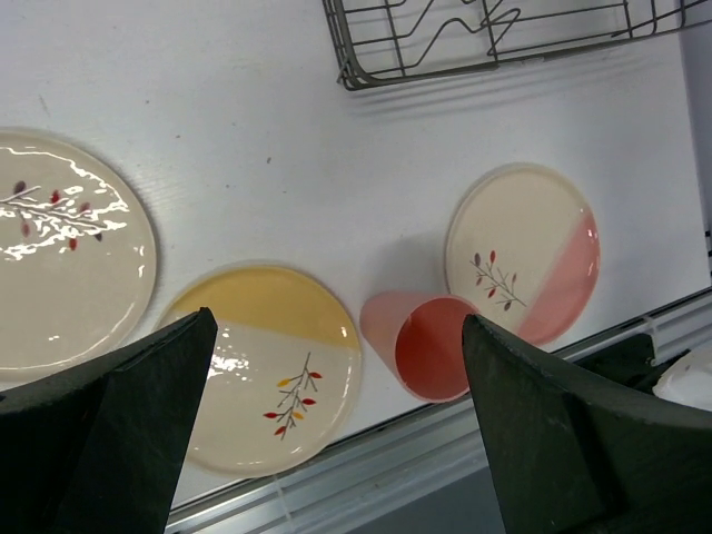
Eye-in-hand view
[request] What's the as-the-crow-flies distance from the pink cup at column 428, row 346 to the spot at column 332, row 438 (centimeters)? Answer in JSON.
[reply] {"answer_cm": 14.2}
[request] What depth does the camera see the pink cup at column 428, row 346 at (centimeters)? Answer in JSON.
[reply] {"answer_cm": 42.2}
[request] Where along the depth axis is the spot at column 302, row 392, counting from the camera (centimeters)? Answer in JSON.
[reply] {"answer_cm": 44.1}
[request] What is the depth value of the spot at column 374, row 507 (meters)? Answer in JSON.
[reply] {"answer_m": 0.478}
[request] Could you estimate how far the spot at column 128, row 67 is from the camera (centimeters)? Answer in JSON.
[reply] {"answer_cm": 38.1}
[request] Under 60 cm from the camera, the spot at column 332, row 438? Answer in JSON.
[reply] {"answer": true}
